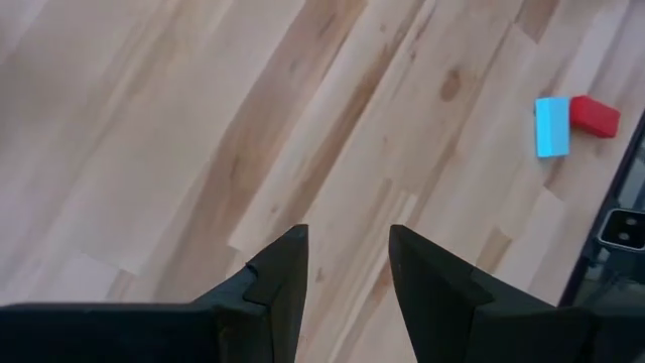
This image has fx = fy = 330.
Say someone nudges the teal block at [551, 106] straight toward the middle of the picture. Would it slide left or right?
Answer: Left
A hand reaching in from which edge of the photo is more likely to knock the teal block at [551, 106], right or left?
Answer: Right
